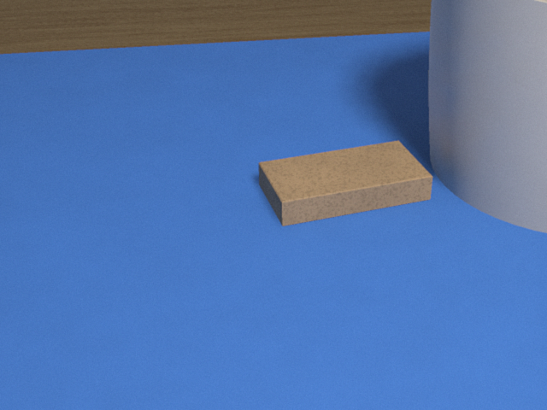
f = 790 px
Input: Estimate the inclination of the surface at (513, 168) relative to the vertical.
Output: 5°
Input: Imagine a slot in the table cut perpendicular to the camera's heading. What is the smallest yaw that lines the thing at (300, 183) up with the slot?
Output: 17°
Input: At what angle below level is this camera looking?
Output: 32°
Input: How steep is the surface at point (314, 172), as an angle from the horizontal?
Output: 0°
